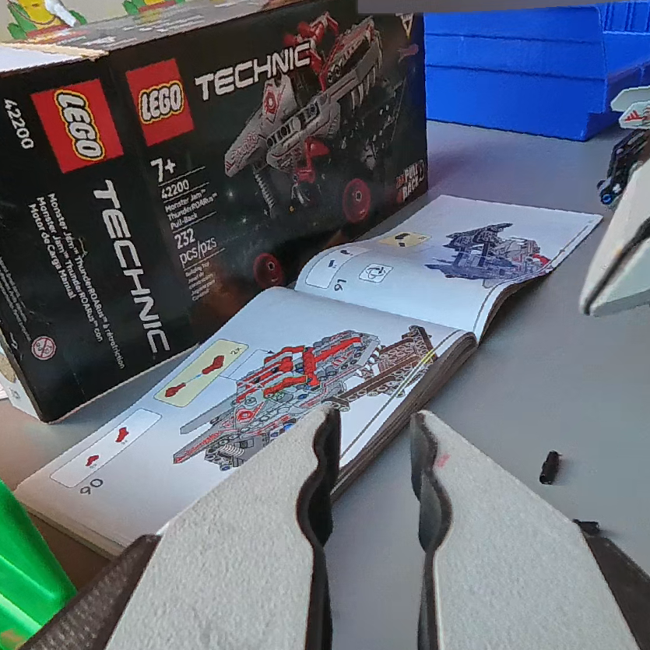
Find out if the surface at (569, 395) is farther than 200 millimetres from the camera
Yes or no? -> Yes
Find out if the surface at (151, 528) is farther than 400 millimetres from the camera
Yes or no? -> No
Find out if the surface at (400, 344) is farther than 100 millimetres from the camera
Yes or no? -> Yes
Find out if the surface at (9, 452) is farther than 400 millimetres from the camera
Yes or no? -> No
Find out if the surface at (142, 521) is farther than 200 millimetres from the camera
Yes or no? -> Yes
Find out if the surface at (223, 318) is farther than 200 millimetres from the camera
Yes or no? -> Yes
